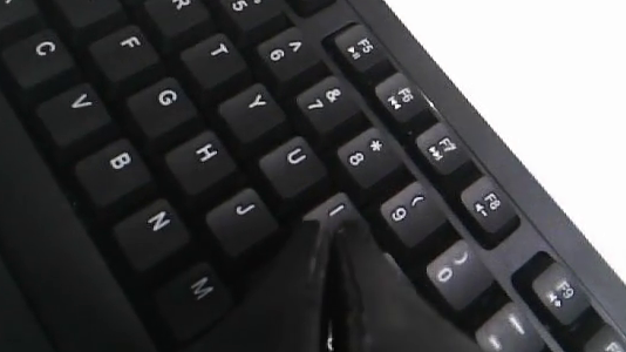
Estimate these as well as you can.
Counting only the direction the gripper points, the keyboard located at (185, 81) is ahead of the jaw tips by 0.053 m.
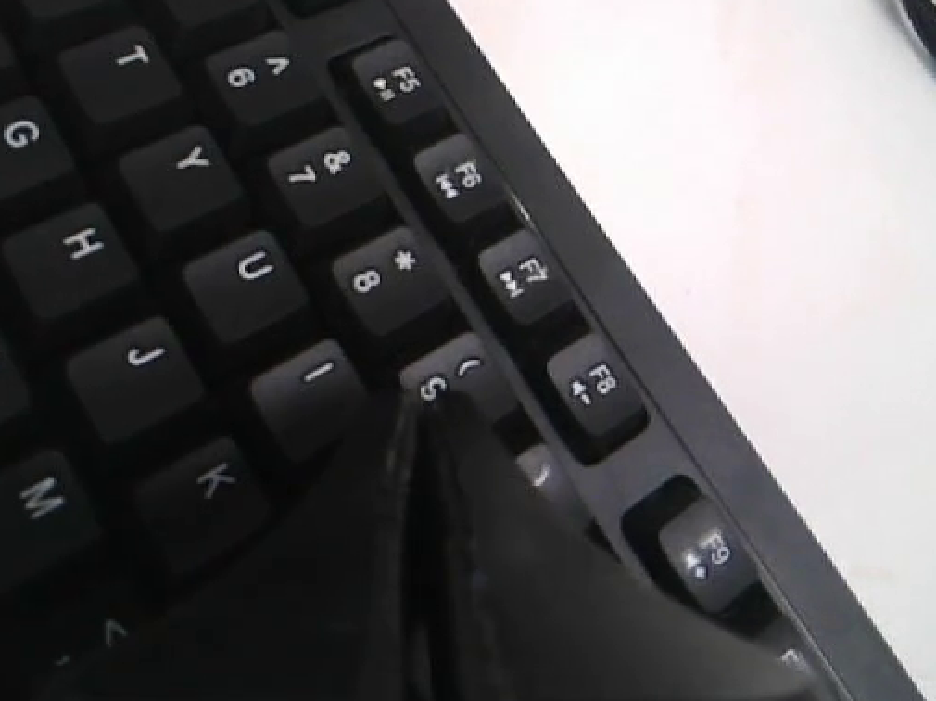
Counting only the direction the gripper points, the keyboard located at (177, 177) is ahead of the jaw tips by 0.029 m.
